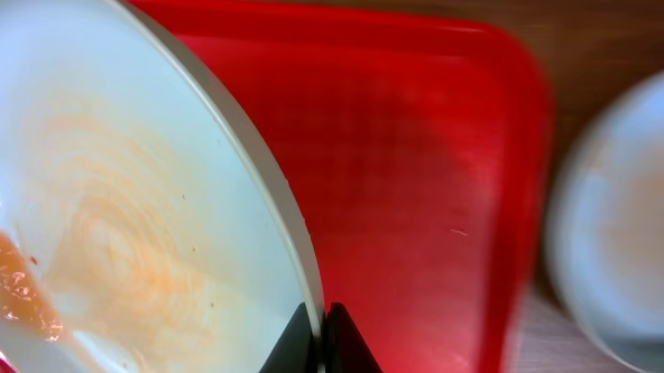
**From where this photo was taken, how far away is pixel (358,309)?**
8.6 inches

**From where this photo was taken, how far away is pixel (127,208)?**
4.3 inches

**From where this photo was taken, how far away is pixel (519,62)?**
8.0 inches

**From where this photo was taken, how far away is pixel (212,327)?**
4.4 inches

**From where this photo was taken, how far away is pixel (471,280)?**
8.8 inches

